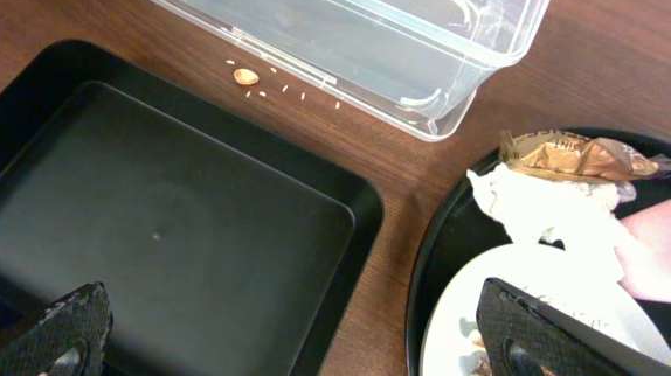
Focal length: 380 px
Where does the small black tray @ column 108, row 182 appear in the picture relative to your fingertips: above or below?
In the picture, the small black tray @ column 108, row 182 is above the fingertips.

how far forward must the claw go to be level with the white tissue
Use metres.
The approach depth from the fingertips to the white tissue is about 0.161 meters.

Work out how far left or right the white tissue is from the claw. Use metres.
To line the gripper up with the white tissue, it needs to move 0.183 meters right.

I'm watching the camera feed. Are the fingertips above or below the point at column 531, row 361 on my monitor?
The fingertips appear above the point at column 531, row 361 in the camera image.

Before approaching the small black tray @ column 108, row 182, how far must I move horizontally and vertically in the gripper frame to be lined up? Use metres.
The sideways and vertical offset from the gripper's axis to the small black tray @ column 108, row 182 is 0.141 meters left and 0.062 meters down.

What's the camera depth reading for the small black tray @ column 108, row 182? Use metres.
The distance from the camera to the small black tray @ column 108, row 182 is 0.281 meters.

